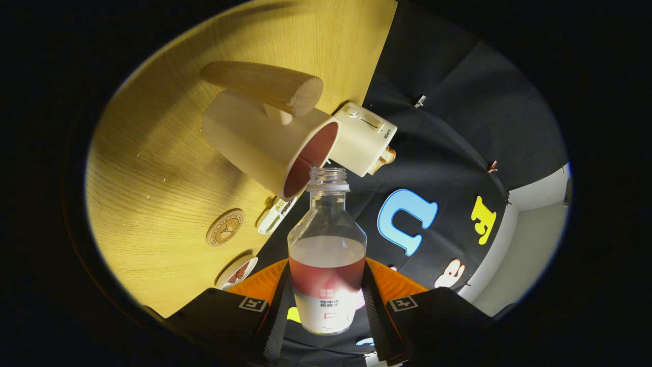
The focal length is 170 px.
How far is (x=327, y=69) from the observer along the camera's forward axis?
240 millimetres

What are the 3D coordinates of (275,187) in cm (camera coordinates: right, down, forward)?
(-3.8, -0.2, 11.1)

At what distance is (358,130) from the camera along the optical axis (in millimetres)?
387

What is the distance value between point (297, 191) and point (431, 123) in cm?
115.7

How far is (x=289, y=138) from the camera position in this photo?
0.318ft

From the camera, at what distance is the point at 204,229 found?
0.175 m

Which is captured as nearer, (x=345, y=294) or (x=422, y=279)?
(x=345, y=294)

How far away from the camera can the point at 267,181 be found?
0.364 ft

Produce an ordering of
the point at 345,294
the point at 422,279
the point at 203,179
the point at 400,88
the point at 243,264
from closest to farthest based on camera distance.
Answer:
the point at 345,294 < the point at 203,179 < the point at 243,264 < the point at 422,279 < the point at 400,88

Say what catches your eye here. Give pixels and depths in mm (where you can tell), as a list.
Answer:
- round coaster (224, 227): 217 mm
- wooden table (153, 168)
- bottle (326, 254): 101 mm

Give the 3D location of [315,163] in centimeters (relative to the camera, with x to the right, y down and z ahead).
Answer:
(-1.5, -3.0, 16.2)

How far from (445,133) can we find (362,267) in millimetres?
1219

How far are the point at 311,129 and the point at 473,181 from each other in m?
1.299

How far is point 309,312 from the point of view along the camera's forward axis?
0.105m

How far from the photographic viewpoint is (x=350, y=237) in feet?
0.358

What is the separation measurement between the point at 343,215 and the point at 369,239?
0.672 m

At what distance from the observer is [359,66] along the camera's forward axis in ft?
1.132

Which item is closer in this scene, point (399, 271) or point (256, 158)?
point (256, 158)
